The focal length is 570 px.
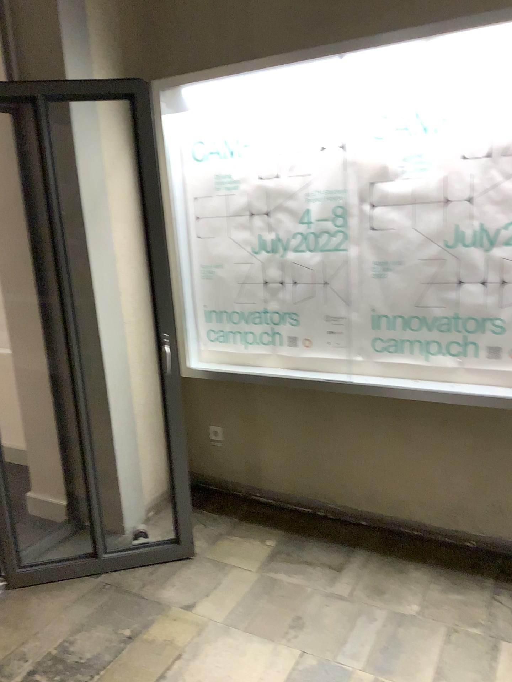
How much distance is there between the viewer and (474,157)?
2.27 meters

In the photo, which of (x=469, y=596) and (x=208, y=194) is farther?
(x=208, y=194)

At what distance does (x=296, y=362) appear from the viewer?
286 centimetres

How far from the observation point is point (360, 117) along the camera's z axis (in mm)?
2445

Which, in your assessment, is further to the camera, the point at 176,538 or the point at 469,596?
the point at 176,538

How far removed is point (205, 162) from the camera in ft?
9.40

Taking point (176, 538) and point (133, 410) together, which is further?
point (133, 410)

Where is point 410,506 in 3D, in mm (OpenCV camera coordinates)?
(754, 836, 2748)

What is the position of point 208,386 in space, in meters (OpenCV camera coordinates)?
(-0.26, 0.30, 3.20)

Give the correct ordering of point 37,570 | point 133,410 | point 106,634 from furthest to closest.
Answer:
point 133,410
point 37,570
point 106,634

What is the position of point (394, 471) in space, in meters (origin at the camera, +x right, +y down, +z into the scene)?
(0.68, 0.67, 2.75)

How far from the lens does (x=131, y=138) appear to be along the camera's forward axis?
7.60 ft

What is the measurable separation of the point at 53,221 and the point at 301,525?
188 cm

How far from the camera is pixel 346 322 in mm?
2682

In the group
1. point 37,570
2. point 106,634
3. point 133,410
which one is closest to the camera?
point 106,634

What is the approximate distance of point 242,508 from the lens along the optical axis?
3090 millimetres

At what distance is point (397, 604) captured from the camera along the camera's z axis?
2.28 m

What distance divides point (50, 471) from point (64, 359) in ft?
3.23

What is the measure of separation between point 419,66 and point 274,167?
0.77 m

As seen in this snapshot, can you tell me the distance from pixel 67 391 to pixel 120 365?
0.36 metres

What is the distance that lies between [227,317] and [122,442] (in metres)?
0.83

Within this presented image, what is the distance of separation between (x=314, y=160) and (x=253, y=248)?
524mm

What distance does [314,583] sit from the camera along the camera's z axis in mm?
2438
